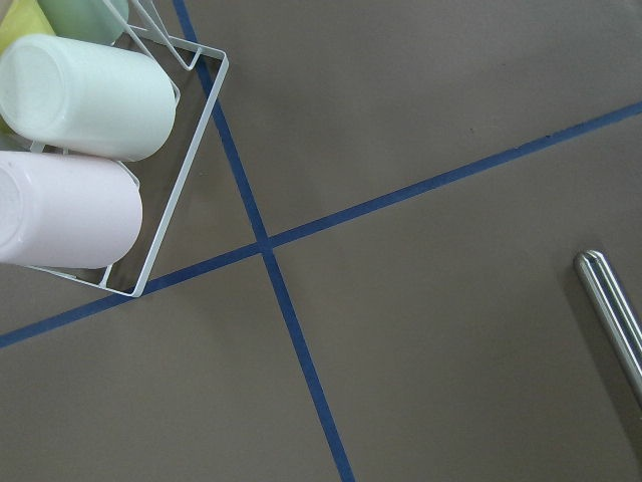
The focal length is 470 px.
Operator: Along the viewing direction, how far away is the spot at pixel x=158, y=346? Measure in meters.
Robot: About 0.377 m.
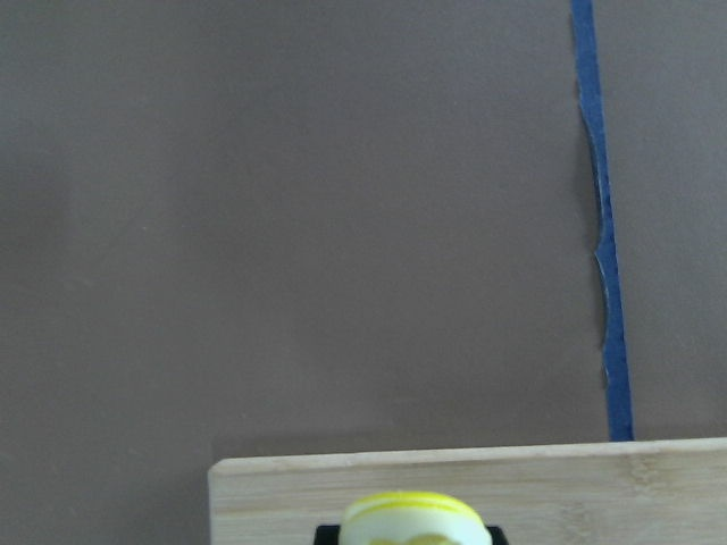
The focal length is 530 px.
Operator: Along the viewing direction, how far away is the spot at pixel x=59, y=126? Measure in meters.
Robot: About 0.281 m.
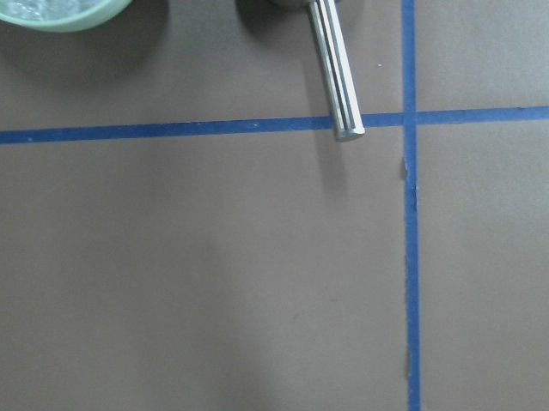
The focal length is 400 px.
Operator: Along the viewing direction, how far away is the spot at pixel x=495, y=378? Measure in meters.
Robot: About 0.318 m.
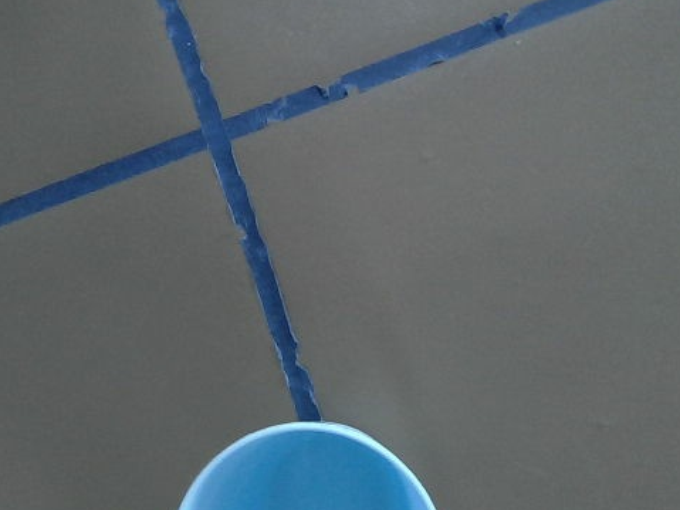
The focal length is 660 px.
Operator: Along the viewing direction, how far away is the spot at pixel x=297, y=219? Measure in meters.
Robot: About 0.274 m.
